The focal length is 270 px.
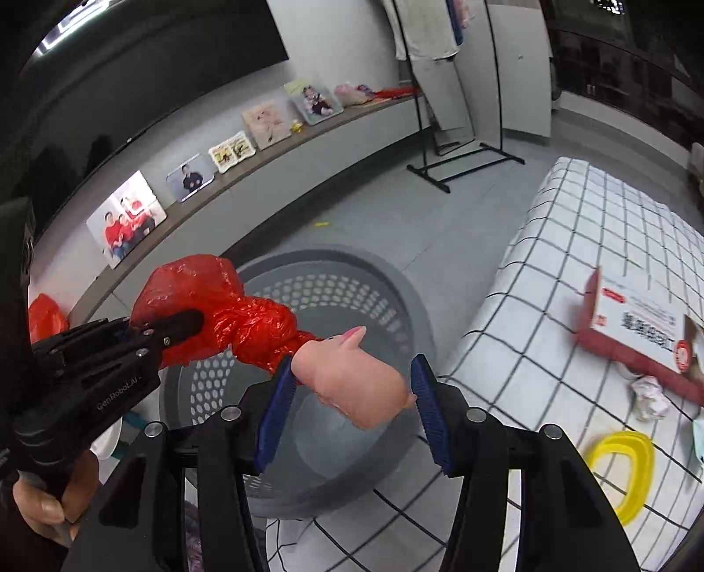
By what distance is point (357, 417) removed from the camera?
0.299 ft

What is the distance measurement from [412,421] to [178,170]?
1080 millimetres

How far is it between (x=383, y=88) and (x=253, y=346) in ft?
5.188

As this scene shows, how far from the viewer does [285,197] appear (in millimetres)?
928

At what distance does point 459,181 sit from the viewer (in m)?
1.130

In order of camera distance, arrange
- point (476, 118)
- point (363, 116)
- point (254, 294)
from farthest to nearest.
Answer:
1. point (476, 118)
2. point (363, 116)
3. point (254, 294)

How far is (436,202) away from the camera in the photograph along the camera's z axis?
1.059 metres

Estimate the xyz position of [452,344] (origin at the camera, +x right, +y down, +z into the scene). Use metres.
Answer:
(0.257, 0.115, 0.671)

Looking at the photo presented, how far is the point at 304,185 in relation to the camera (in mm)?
950

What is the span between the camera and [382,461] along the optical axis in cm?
14.0

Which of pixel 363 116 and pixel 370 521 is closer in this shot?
pixel 370 521

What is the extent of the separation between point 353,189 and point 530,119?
49.64 inches

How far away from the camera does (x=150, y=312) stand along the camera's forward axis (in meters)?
0.136

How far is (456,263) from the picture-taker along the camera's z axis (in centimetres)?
83.2

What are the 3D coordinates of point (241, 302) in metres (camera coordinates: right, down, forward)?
(-0.077, 0.001, 0.174)

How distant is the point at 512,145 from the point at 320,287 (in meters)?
1.717

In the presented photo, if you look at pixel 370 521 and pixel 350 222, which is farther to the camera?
pixel 350 222

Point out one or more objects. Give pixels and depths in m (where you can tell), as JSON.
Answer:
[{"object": "yellow ring", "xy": [623, 467]}, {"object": "crumpled white paper", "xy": [649, 396]}, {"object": "pink toy pig", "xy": [352, 379], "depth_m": 0.093}]
